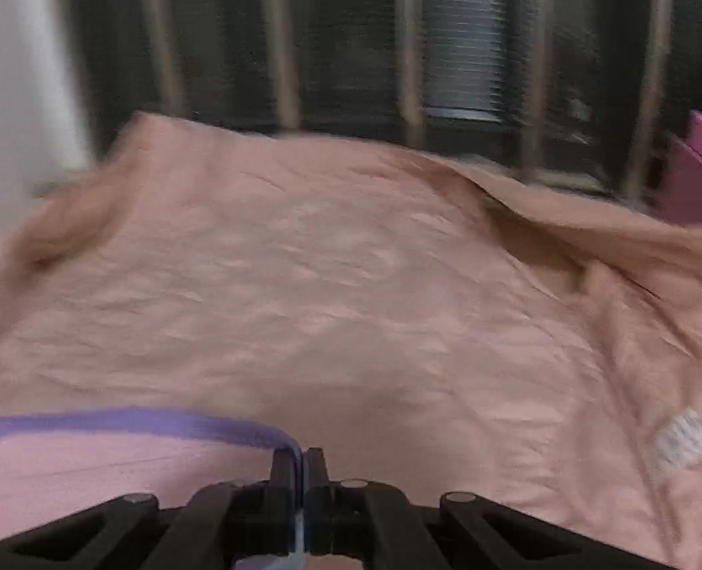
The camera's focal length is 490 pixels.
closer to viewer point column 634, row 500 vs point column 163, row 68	point column 634, row 500
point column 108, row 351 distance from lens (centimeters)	31.2
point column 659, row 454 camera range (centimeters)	22.3
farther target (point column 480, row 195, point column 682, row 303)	point column 480, row 195
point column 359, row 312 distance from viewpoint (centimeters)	34.2
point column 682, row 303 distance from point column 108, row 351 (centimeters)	42.6
